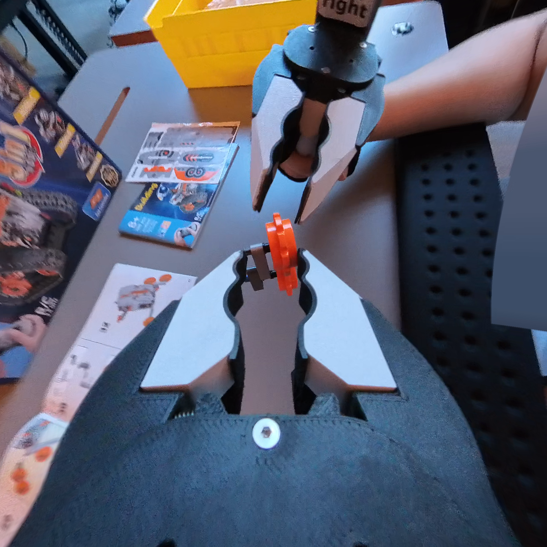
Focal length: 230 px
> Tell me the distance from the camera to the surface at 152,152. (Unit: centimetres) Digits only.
38.4
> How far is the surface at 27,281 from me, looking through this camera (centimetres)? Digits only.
26.7
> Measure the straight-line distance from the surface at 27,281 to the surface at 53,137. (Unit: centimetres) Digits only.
17.6
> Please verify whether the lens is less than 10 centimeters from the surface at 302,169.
No
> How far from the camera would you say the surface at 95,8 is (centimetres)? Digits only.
254.5
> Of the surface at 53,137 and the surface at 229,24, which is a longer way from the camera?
surface at 229,24
